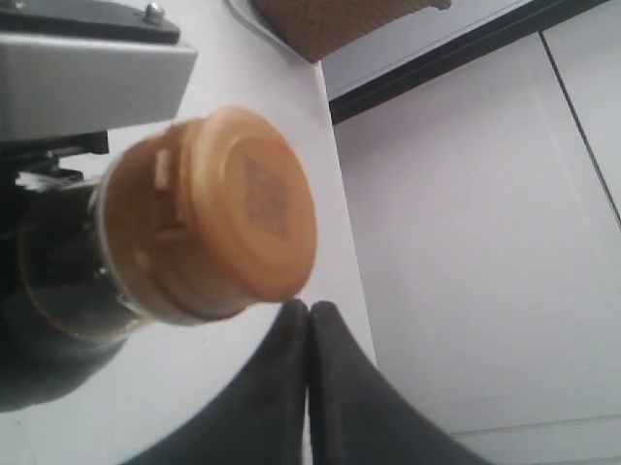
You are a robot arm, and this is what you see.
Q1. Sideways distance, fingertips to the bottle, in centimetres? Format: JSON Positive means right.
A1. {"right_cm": -1.9}

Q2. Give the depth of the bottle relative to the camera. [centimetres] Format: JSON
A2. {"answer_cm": 8.0}

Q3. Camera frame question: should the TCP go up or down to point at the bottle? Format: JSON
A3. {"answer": "up"}

